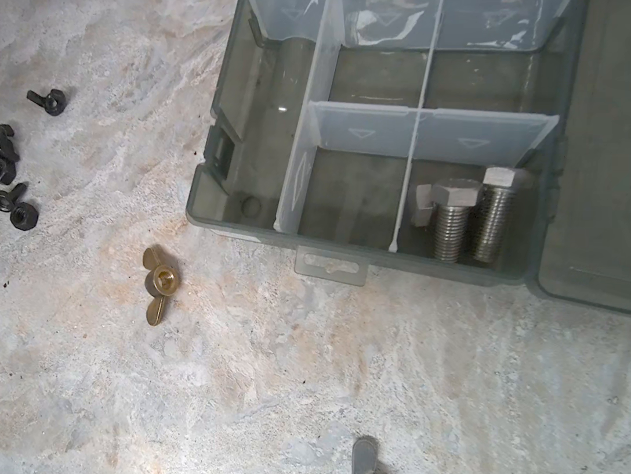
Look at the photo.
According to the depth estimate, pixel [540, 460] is 24 cm from the camera.
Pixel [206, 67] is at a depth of 33 cm.
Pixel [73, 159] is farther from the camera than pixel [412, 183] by 4 cm.
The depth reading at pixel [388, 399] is 25 cm.
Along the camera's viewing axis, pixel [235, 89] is 28 cm out.
